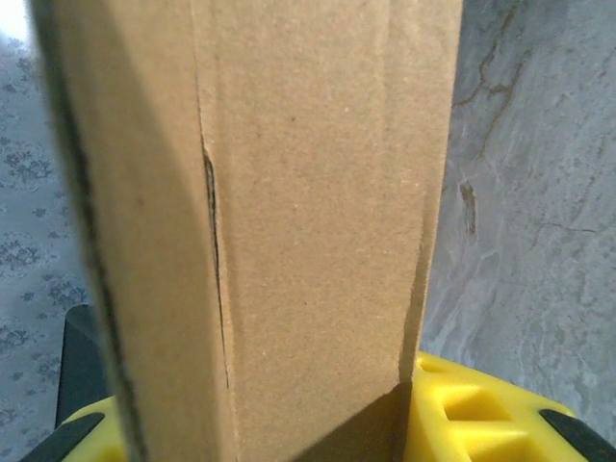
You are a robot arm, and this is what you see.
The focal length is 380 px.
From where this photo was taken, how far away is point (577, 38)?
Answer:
14.5 cm
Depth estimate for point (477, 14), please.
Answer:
17.4 cm
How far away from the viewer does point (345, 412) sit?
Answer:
6.6 cm
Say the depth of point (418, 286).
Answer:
6.3 cm
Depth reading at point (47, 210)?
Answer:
49.7 cm
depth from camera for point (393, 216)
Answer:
5.9 cm
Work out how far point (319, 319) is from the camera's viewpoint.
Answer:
6.1 cm
